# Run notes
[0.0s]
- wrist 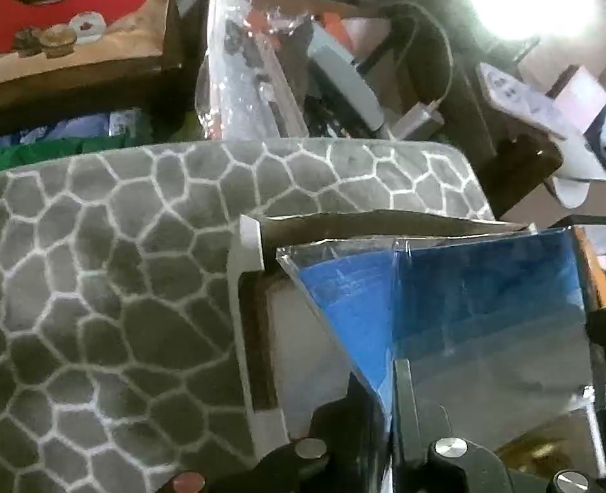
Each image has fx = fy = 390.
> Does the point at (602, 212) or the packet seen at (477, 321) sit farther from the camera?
The point at (602, 212).
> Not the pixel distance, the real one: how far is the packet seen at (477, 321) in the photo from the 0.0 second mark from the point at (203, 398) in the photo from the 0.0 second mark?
0.134 m.
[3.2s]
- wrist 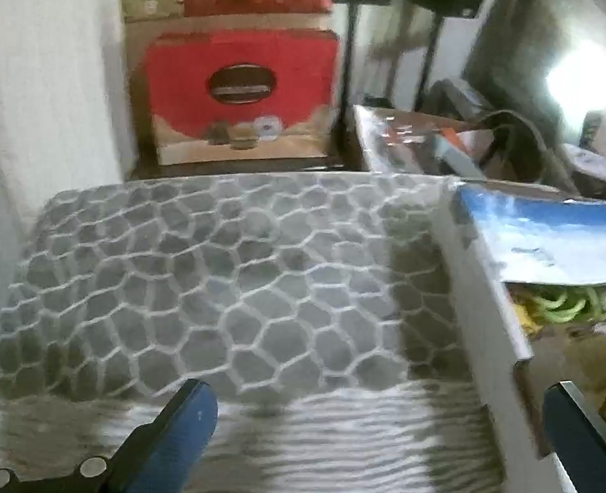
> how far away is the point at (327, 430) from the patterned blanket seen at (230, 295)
0.118 m.
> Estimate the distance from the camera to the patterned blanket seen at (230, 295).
0.277 m.
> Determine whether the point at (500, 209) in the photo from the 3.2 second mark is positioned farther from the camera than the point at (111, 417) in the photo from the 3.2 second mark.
Yes.
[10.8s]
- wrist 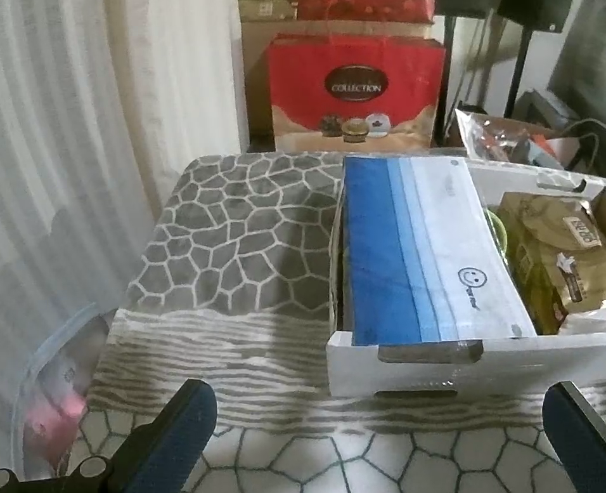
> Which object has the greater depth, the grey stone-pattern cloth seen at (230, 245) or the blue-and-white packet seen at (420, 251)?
The grey stone-pattern cloth.
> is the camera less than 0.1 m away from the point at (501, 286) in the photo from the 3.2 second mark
No.
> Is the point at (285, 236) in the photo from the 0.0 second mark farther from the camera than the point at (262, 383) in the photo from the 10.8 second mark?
No.
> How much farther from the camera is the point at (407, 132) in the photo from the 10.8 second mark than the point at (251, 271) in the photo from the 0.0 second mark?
0.601 m.
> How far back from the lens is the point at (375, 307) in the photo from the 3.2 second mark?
0.273 m.
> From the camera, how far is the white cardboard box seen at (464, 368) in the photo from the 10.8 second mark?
0.186 m.
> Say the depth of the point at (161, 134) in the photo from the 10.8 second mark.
0.440 m.
